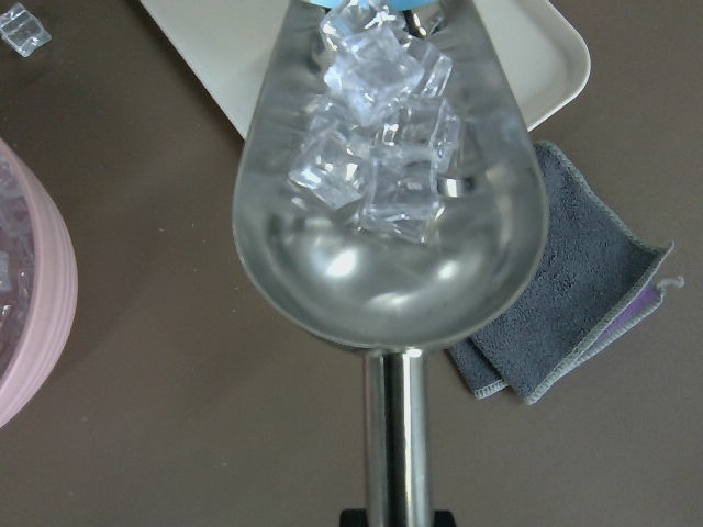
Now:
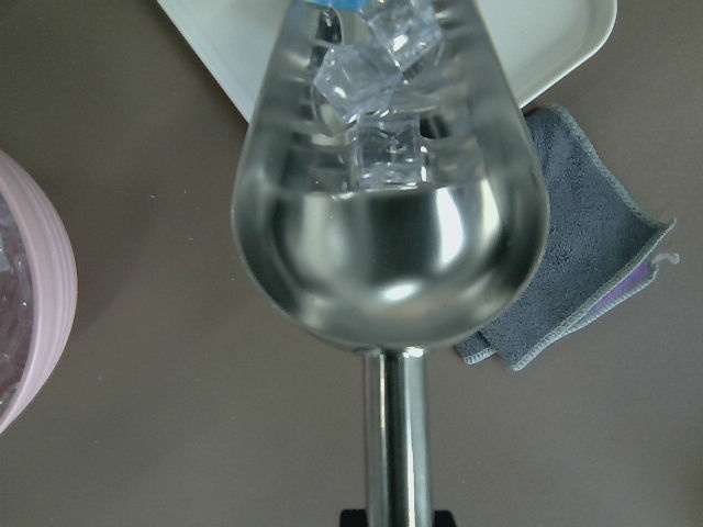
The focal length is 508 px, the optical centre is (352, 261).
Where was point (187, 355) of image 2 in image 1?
[181, 390]
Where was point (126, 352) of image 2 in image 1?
[118, 388]
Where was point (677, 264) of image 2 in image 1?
[682, 287]
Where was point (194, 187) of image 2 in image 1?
[203, 220]
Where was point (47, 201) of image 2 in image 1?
[60, 214]
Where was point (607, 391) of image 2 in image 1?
[631, 428]
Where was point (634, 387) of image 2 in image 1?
[659, 423]
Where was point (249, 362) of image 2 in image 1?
[247, 398]
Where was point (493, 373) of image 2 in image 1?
[507, 410]
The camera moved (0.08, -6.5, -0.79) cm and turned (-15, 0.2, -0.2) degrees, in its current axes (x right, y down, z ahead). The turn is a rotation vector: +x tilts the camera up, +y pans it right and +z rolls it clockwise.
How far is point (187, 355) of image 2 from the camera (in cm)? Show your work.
Same point in image 1: (181, 390)
Lens distortion: small
With the camera's turn undone = (181, 390) rotated by (15, -0.2, 0.2) degrees = (184, 254)
Disparity in y = 254 − 355 = -101 px
Pixels from centre = 254 − 261 = -7 px
Depth = (focal length × move down − pixels from centre × move ahead) / disparity = (508 × (-6.5) − (-7) × (-0.79)) / (-101) = (-3302 − 5.53) / (-101) = -3307.53 / (-101) = 32.7 cm
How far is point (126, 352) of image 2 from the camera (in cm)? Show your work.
Same point in image 1: (118, 388)
Lens distortion: small
With the camera's turn undone = (118, 388) rotated by (15, -0.2, 0.2) degrees = (123, 252)
Disparity in y = 252 − 352 = -100 px
Pixels from centre = 252 − 261 = -9 px
Depth = (focal length × move down − pixels from centre × move ahead) / disparity = (508 × (-6.5) − (-9) × (-0.79)) / (-100) = (-3302 − 7.11) / (-100) = -3309.11 / (-100) = 33.1 cm
